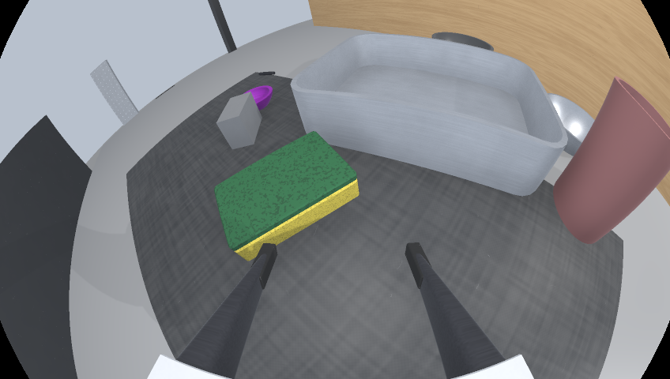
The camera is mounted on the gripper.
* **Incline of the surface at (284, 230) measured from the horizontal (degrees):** 89
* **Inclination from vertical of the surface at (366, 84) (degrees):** 90
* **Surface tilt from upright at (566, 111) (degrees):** 31
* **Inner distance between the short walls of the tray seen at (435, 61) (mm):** 240
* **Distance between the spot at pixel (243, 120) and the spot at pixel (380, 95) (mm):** 159
